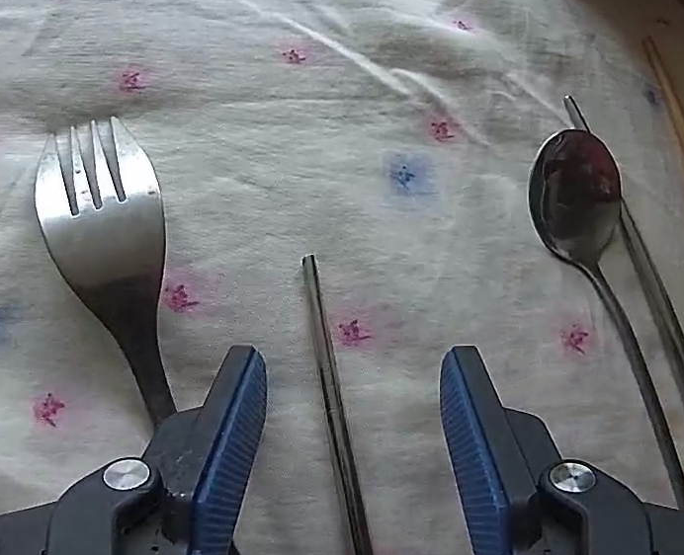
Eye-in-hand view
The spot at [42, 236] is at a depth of 129 millimetres.
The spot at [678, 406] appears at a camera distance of 150 millimetres.
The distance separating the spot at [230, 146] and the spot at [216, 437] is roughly 84 millimetres.
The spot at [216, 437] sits 88 millimetres from the camera.
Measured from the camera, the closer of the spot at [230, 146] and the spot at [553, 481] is the spot at [553, 481].
